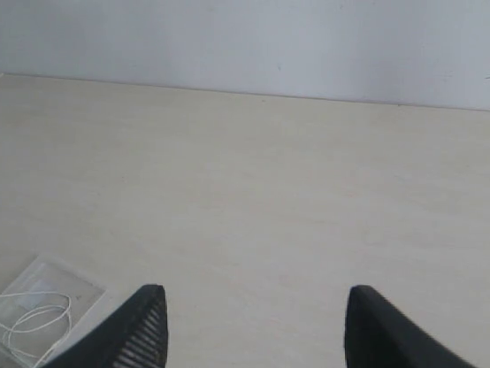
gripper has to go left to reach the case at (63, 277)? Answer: Yes.
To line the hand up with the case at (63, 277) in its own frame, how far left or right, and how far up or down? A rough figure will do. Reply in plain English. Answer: The gripper should go 21 cm left and 18 cm down.
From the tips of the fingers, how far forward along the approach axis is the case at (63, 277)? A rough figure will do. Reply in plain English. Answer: 32 cm along the approach axis.
